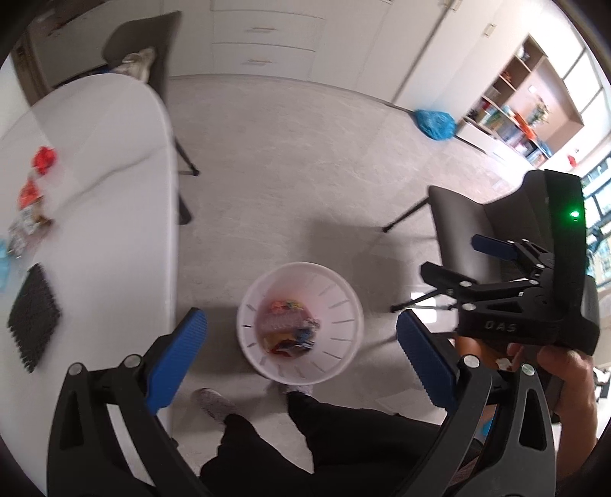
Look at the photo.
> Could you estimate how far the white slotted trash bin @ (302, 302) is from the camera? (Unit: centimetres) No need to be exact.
68
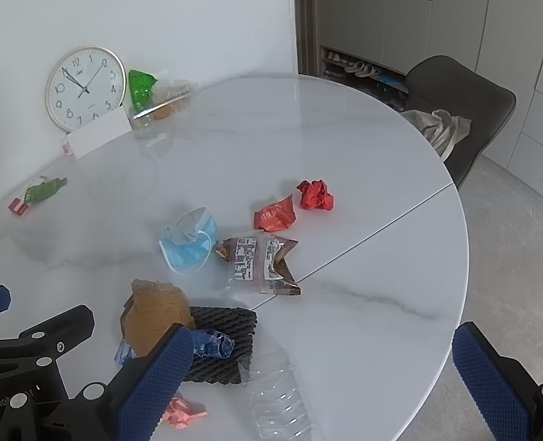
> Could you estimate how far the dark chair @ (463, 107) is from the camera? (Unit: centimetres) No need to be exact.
77
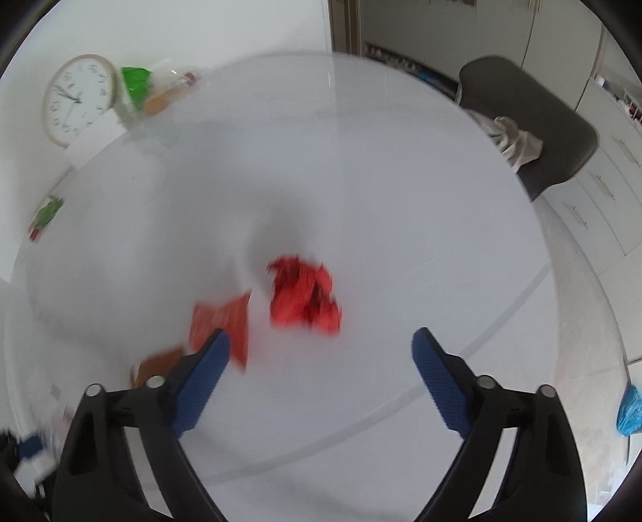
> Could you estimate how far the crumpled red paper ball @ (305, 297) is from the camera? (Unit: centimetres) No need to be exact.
15
